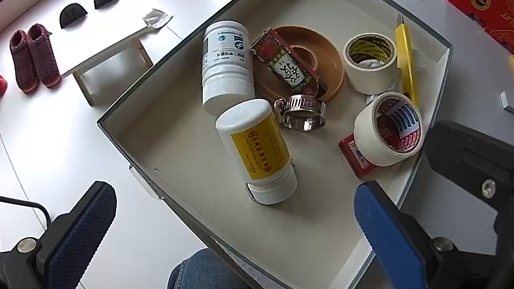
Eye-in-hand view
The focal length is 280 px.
Input: What's the minimum gripper opening that fits around the yellow label at (260,145)?
Output: The real-world width of the yellow label at (260,145) is close to 27 mm.
Input: From the yellow knife at (402,30), how far is the yellow label at (260,145)?
Output: The distance of the yellow knife at (402,30) from the yellow label at (260,145) is about 202 mm.
